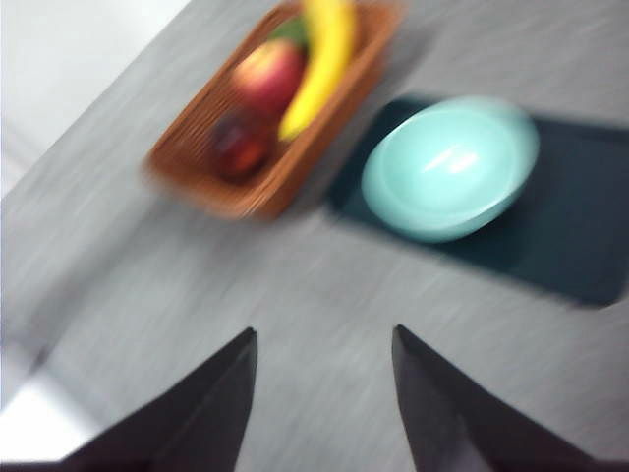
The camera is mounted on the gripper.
measured depth of the round teal ceramic bowl located at (457, 162) (centimeters) = 40.5
L/R offset to the round teal ceramic bowl located at (457, 162) (centimeters; count right as positive) = 12.3
gripper tip distance to the tray located at (560, 240) (centimeters) = 28.7
L/R offset to the basket located at (175, 161) (centimeters; use signs: + is right) = -17.1
